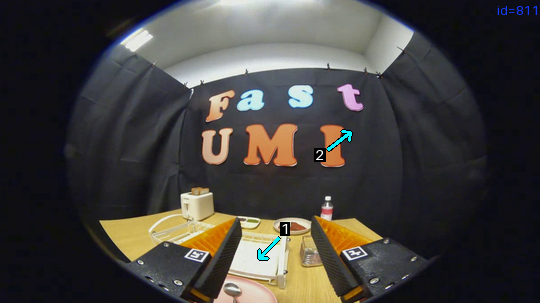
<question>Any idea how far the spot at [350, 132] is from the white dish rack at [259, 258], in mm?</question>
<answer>~902 millimeters</answer>
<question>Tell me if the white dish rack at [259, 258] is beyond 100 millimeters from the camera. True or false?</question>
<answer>true</answer>
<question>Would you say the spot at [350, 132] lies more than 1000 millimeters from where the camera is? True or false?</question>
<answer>false</answer>
